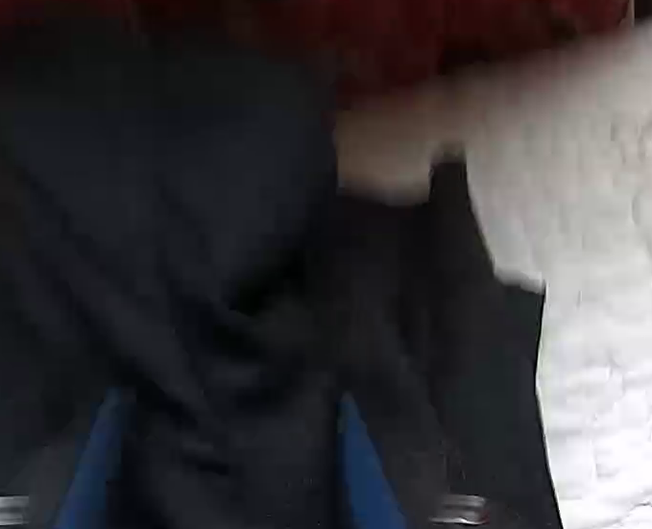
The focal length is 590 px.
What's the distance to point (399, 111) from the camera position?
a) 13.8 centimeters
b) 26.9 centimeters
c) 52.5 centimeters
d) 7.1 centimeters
b
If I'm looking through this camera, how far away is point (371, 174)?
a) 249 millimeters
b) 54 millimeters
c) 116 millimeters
a
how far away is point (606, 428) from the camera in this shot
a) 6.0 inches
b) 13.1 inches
a
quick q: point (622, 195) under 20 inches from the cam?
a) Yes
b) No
a
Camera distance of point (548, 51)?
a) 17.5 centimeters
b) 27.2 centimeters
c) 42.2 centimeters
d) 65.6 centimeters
b
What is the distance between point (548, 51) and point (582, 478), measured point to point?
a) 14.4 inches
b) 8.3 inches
b
